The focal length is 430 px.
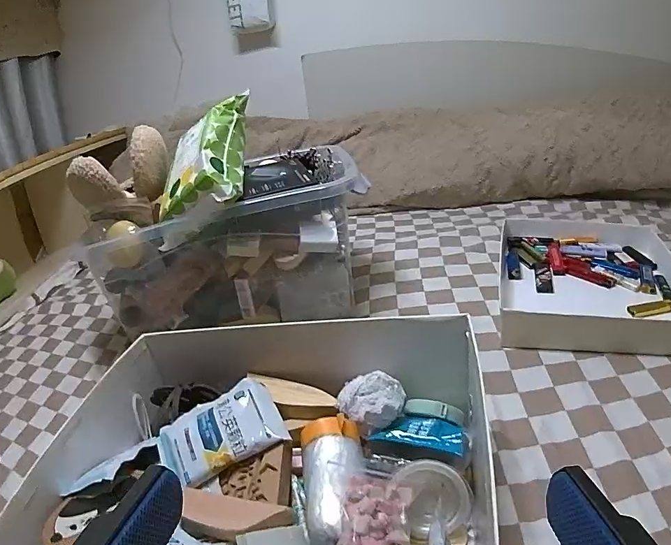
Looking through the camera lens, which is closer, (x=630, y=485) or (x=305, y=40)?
(x=630, y=485)

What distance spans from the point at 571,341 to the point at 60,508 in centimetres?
51.2

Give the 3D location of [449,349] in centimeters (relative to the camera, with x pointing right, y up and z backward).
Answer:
(9.1, -6.0, -33.1)

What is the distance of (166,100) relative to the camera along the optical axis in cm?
124.5

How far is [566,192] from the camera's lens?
856 millimetres

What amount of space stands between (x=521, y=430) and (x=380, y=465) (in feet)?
0.58

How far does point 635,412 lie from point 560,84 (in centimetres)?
108.2

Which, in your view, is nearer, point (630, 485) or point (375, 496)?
point (375, 496)

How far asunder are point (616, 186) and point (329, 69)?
32.32 inches

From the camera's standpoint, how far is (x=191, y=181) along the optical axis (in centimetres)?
44.6

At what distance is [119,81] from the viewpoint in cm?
122.4

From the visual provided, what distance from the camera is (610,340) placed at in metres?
0.40

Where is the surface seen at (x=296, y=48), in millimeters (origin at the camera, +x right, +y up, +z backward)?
(-121, 662, -1143)

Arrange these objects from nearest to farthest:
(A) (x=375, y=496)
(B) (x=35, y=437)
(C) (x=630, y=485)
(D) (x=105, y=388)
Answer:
(A) (x=375, y=496)
(C) (x=630, y=485)
(D) (x=105, y=388)
(B) (x=35, y=437)

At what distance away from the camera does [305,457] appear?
25.7 cm

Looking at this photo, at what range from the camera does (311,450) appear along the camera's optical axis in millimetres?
256

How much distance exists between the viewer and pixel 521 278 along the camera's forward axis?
0.59 metres

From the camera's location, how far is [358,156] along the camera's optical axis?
1.00m

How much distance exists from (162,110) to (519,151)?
1.07 metres

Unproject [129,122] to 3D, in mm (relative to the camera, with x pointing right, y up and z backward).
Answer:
(-668, 510, -1240)

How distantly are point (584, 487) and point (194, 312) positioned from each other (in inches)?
20.49

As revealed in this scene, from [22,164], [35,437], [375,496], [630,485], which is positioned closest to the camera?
[375,496]

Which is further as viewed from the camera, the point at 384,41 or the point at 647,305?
the point at 384,41
